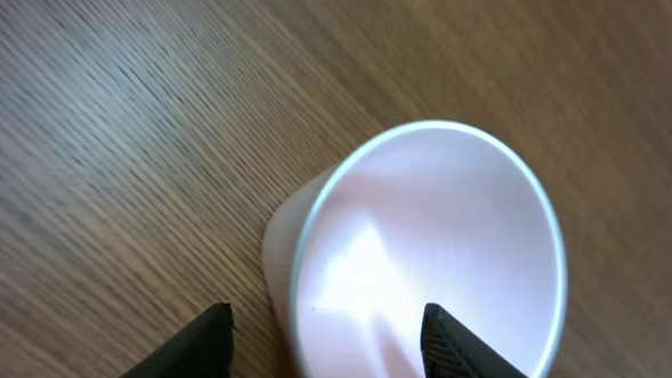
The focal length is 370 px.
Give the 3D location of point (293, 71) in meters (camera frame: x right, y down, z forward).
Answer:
(-0.019, -0.053, 0.167)

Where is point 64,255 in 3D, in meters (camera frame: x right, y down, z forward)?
(-0.097, 0.024, 0.130)

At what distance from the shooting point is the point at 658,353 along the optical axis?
0.248m

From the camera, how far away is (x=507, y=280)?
10.4 cm

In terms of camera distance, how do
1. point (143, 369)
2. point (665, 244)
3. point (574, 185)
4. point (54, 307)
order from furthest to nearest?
point (665, 244) → point (574, 185) → point (54, 307) → point (143, 369)

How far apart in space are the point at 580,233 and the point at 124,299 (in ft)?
0.811

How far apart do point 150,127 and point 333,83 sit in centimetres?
8.2

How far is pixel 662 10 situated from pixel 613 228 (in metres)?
0.171

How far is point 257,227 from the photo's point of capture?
15.6 centimetres

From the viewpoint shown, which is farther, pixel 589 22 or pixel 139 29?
pixel 589 22

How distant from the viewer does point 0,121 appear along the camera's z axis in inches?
4.94

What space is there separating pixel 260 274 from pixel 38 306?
7.8cm

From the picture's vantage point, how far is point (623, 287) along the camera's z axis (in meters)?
0.240

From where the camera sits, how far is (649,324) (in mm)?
247

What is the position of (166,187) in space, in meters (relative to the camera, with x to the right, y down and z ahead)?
(-0.067, 0.000, 0.144)

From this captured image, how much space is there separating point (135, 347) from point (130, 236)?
0.136ft

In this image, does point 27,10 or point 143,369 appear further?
point 27,10

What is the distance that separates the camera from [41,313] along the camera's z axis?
0.126 m

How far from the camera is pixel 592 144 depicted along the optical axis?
238 mm

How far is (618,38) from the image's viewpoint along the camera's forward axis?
0.255 meters

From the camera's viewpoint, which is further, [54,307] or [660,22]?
[660,22]

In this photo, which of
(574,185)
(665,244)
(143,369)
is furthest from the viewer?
(665,244)

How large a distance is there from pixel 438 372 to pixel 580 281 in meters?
0.192
